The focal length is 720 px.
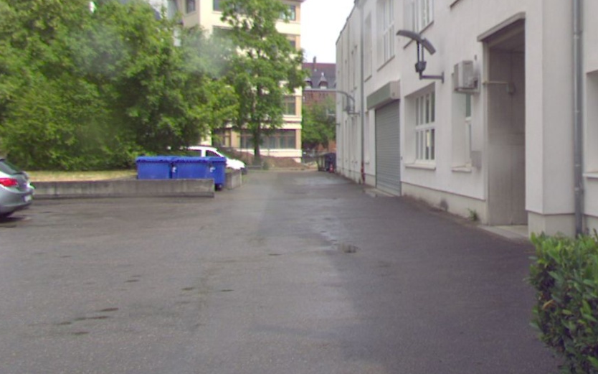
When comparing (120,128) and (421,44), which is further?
(120,128)

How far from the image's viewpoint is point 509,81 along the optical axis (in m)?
12.9

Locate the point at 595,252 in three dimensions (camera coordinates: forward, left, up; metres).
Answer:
(9.51, -4.12, -0.91)

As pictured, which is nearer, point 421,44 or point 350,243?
point 350,243

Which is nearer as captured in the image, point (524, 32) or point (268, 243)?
point (524, 32)

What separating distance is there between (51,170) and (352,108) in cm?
1444

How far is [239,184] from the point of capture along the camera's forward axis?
116 feet

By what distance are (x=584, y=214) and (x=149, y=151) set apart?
25.1 m

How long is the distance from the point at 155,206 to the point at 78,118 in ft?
32.5

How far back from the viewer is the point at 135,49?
3157 cm

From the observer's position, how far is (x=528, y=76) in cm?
1069

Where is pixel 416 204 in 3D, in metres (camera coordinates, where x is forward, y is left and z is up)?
(19.73, -3.28, -0.50)

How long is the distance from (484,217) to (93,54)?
21382 millimetres

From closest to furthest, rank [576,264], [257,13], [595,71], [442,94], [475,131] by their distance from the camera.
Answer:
[576,264] → [595,71] → [475,131] → [442,94] → [257,13]

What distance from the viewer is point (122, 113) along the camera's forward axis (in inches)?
1293

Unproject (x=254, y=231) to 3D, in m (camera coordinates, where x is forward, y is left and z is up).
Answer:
(14.42, 0.81, -0.83)

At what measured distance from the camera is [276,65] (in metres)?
61.1

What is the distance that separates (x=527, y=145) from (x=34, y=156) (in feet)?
80.3

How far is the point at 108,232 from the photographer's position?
15899 mm

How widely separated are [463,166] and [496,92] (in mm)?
3148

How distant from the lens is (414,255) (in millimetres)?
10349

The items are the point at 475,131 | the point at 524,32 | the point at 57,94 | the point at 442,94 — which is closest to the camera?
the point at 524,32

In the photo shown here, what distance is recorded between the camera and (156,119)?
3204cm
